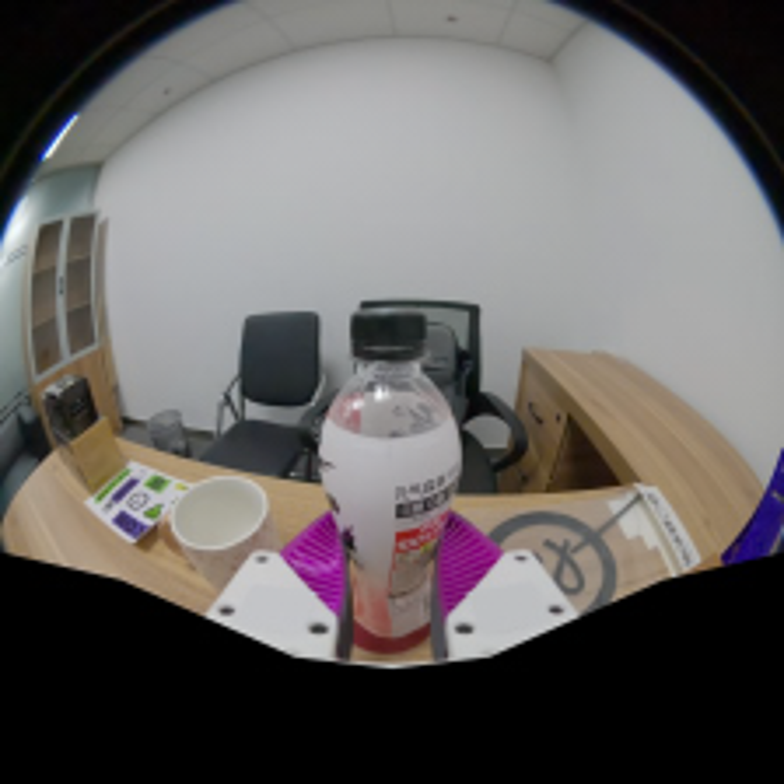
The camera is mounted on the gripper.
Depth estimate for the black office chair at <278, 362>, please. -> Roughly 1206 mm.
